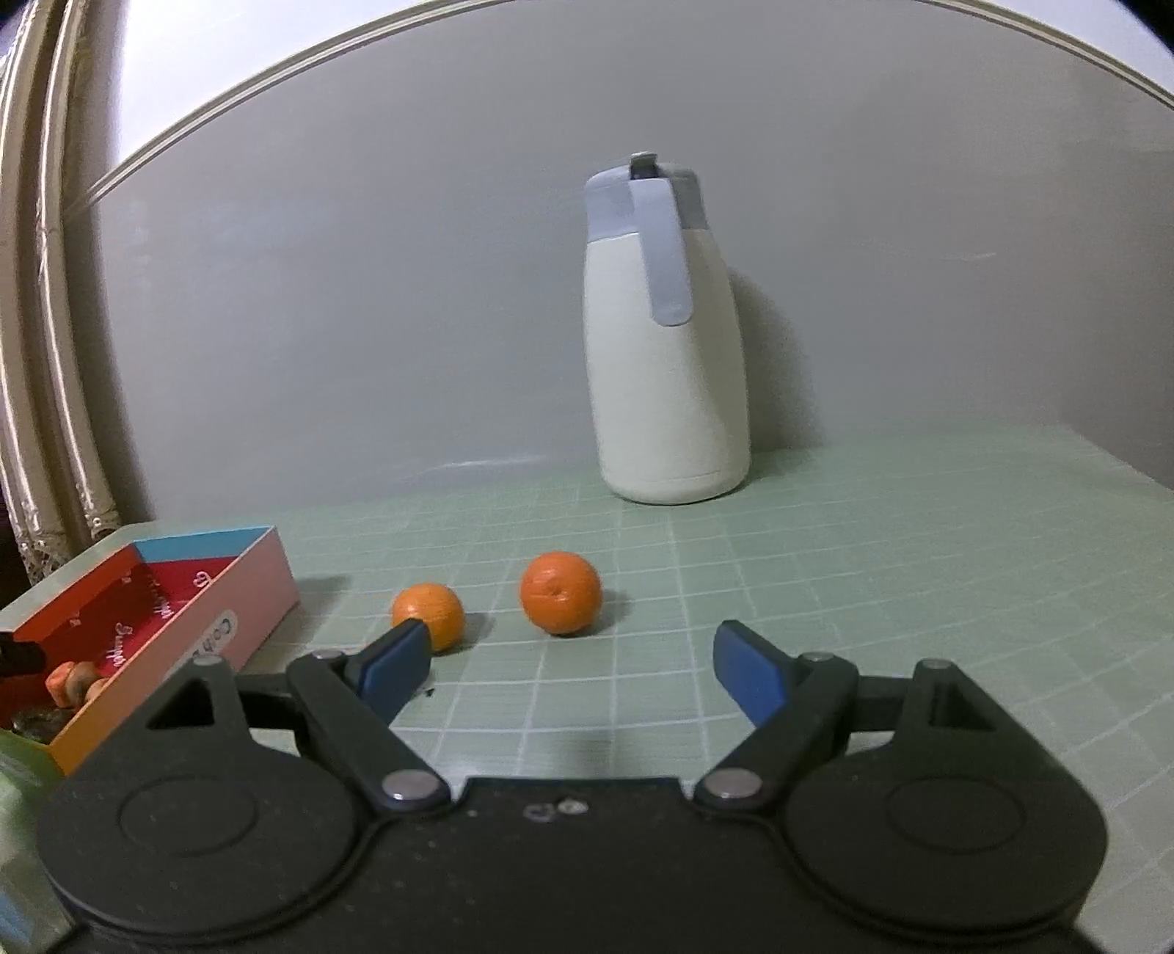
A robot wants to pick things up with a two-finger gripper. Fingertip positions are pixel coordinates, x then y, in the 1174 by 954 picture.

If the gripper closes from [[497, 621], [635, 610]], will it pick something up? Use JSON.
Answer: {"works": true}

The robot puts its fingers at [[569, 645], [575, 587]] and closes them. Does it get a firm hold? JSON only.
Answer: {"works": true}

